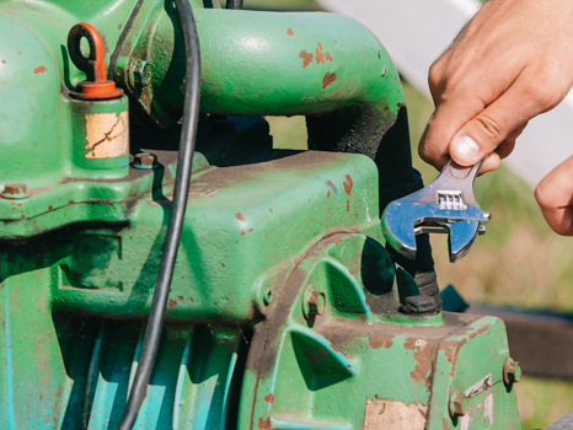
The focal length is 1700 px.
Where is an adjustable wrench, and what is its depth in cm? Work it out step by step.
Position in the image: (439, 213)
Opposite edges: (387, 234), (474, 198)
Size in pixels = sqrt((474 - 387)**2 + (234 - 198)**2) = 94 px
Actual size ~ 4.7 cm
Depth = focal length * actual size / size in pixels = 1700 * 4.7 / 94 = 85.0 cm
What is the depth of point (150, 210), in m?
0.775
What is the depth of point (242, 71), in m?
0.812
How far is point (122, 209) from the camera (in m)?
0.768
